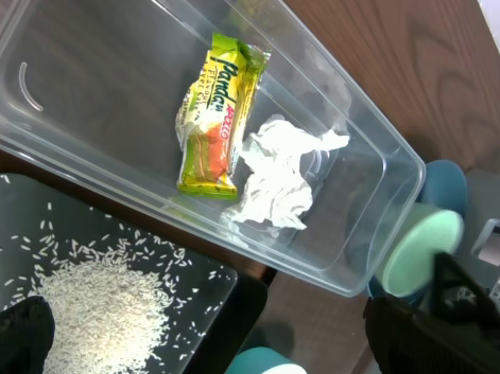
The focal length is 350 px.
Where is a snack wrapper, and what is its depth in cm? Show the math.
Pixel: (214, 110)
Edge pixels: (180, 108), (244, 123)
Apparent size = sqrt((244 - 180)^2 + (123 - 108)^2) = 66 px
True size ≈ 5.0 cm
Distance from the camera = focal length * true size / apparent size = 350 * 5.0 / 66 = 26.5 cm
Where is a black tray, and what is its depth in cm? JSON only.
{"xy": [2, 208], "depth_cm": 23.7}
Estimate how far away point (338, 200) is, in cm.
34.3
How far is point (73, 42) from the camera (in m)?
0.23
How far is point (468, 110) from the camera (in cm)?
50.1
